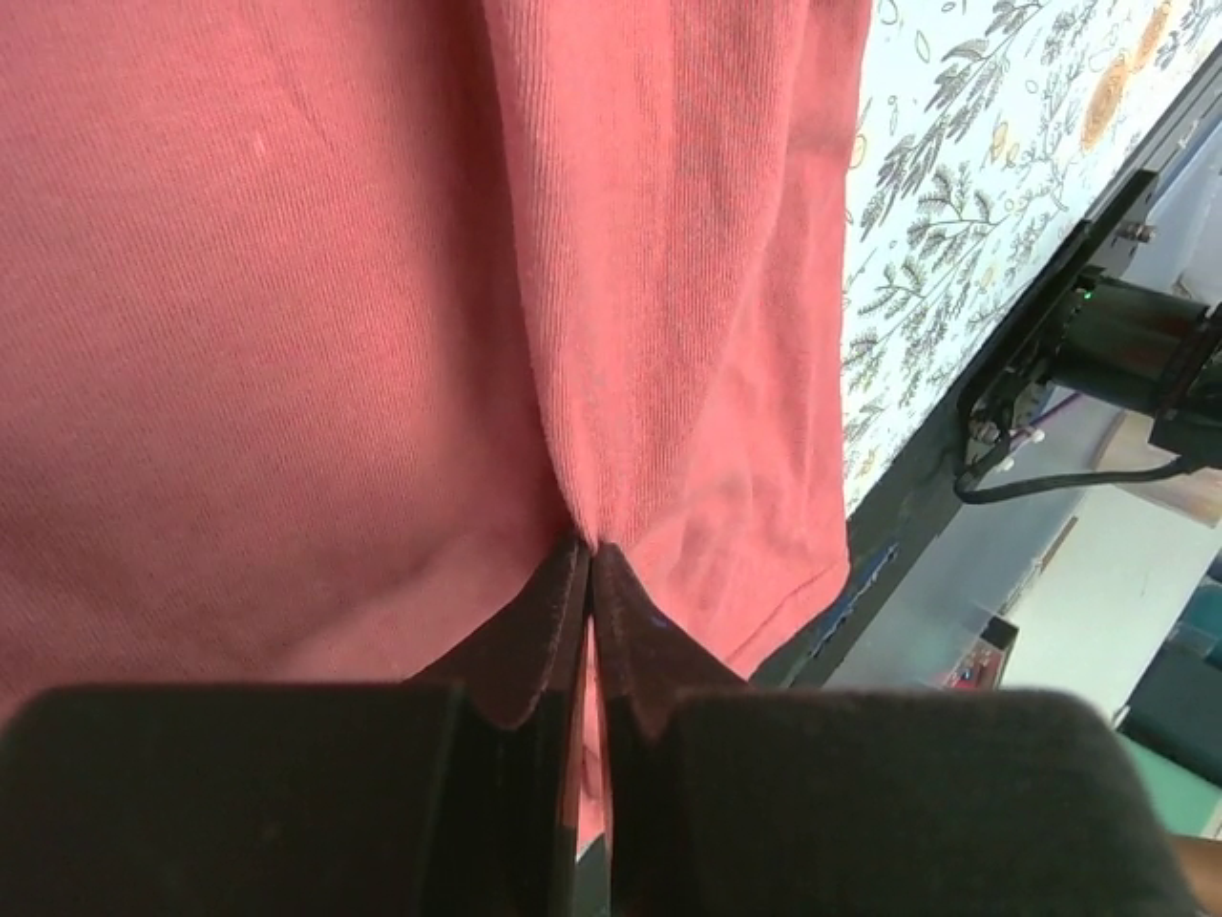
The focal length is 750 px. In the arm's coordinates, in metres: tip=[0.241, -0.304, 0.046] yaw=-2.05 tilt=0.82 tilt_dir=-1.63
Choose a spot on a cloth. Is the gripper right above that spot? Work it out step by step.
Cloth: at (384, 287)
Where the gripper would land: (524, 512)
Gap right in the picture ≈ -0.023 m
Gap up in the picture ≈ 0.056 m
Picture right, in the arm's axes = (cos(yaw), sin(yaw)) = (cos(-2.05), sin(-2.05)) = (-0.461, -0.887)
Picture up, in the arm's axes = (-sin(yaw), cos(yaw)) = (0.887, -0.461)
Move = gap right × picture right + gap up × picture up = -0.023 × (-0.461, -0.887) + 0.056 × (0.887, -0.461) = (0.060, -0.005) m
New position = tip + move = (0.241, -0.304) + (0.060, -0.005) = (0.301, -0.309) m
Length of the move = √(0.060² + (-0.005)²) = 0.060 m
Lined up (within 0.02 m)? 0.060 ≥ 0.02, so no
